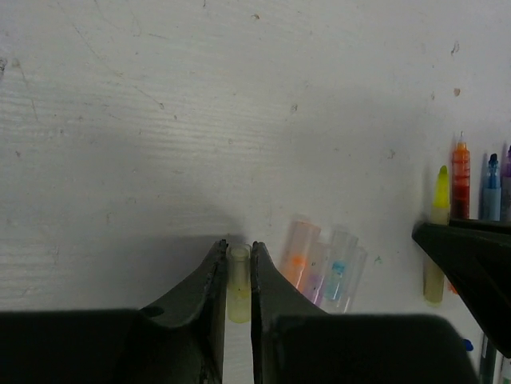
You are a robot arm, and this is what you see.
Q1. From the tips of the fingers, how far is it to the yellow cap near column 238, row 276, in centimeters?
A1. It's 1.5 cm.

